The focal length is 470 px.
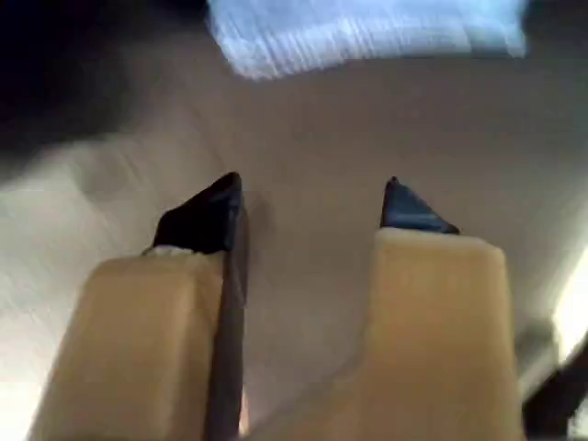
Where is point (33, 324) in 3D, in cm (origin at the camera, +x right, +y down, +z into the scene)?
(-11.5, 3.8, 20.1)

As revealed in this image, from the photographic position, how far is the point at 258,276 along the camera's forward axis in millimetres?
252

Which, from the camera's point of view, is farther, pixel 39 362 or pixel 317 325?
pixel 317 325

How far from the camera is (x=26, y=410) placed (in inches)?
8.71

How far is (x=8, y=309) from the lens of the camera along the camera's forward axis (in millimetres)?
192

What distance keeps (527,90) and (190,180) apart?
0.214 m

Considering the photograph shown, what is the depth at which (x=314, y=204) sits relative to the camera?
248 millimetres

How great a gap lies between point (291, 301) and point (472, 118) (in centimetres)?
15.1

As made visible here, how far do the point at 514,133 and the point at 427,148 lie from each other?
75 millimetres

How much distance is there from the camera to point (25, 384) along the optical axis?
0.701 feet

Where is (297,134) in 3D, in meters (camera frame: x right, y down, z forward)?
(-0.002, -0.048, 0.221)

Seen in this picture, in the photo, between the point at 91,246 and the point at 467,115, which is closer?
the point at 91,246

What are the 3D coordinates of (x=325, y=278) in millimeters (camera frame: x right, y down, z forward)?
(15, 25, 280)

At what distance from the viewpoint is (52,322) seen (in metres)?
0.205

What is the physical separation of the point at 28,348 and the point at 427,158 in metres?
0.227

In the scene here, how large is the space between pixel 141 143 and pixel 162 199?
0.027m

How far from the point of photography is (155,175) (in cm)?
19.8

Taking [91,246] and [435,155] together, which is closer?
[91,246]

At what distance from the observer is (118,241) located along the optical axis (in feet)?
0.668

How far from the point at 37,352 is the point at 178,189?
0.319 ft

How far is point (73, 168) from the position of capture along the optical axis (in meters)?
0.180
